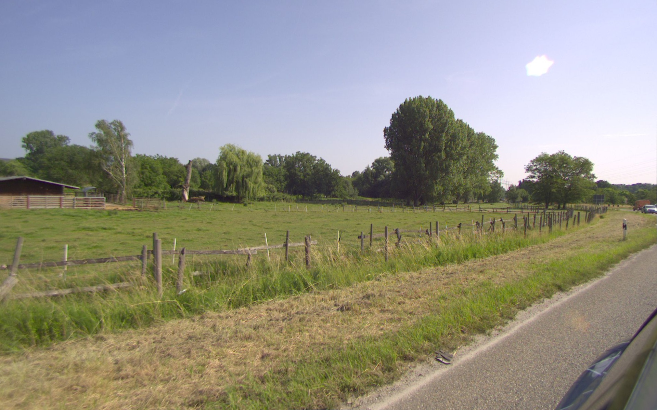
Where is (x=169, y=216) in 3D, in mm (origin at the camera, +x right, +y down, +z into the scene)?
(-18962, 1830, 41560)

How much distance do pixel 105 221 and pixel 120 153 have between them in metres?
29.6

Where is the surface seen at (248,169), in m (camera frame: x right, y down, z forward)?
(-16.89, -6.75, 76.45)

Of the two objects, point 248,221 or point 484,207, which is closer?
point 248,221

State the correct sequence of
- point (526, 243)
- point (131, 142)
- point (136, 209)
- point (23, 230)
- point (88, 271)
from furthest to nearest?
1. point (131, 142)
2. point (136, 209)
3. point (23, 230)
4. point (526, 243)
5. point (88, 271)

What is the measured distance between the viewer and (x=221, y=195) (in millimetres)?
79372

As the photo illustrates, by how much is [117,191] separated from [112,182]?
12.6ft

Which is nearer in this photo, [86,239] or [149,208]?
[86,239]

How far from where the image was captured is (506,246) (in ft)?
46.8

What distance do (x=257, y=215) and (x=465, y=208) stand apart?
166 ft

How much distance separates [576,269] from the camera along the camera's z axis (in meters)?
7.00

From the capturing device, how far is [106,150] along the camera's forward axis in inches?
2281

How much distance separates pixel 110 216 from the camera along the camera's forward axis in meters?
38.9

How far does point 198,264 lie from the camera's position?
42.3 ft

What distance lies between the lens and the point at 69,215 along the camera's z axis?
37.6m

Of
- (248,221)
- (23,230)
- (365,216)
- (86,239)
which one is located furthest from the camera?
(365,216)

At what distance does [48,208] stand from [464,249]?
48387 millimetres

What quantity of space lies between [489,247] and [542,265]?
5.29 m

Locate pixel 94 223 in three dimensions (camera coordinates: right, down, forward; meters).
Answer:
(-21.30, 2.00, 31.49)

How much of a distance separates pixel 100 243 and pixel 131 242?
159 cm

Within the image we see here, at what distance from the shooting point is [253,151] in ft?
257

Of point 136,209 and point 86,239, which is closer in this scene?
point 86,239

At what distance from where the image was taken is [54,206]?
4207cm
